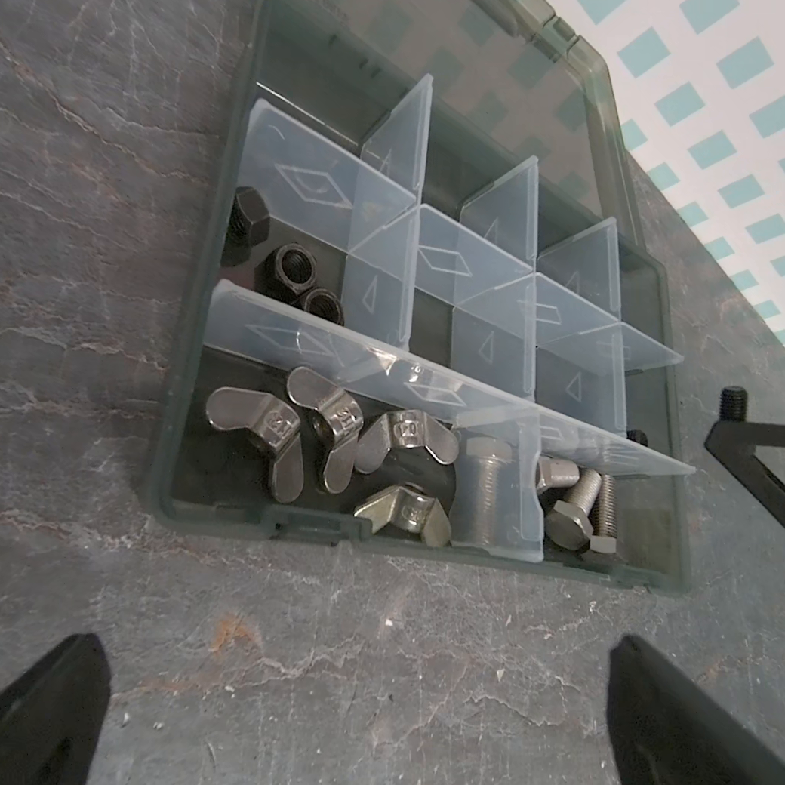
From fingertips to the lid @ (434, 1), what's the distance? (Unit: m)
Approximately 0.379 m.
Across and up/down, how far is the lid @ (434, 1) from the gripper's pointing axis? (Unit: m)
Aligning the claw with the lid @ (434, 1) in the gripper's frame takes 0.061 m to the right and 0.146 m up.
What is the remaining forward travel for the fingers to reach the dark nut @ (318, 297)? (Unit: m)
It's 0.154 m.
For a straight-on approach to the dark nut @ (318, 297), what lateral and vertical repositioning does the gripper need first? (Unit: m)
Adjust 0.011 m to the left and 0.017 m up.
